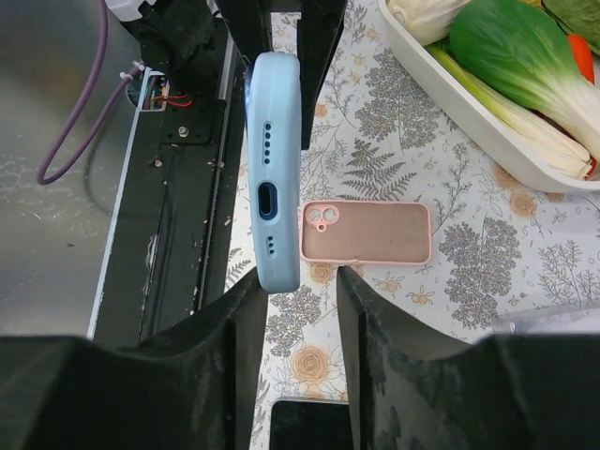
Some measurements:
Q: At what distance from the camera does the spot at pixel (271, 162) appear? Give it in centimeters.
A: Around 10.1 centimeters.
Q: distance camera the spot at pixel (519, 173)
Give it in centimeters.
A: Around 40.9 centimeters.
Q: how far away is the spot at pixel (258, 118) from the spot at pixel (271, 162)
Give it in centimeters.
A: Roughly 1.2 centimeters.
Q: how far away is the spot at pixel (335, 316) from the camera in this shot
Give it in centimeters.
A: Roughly 41.8 centimeters from the viewpoint.
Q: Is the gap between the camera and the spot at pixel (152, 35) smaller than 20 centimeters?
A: No
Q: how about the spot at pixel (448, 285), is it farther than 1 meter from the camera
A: No
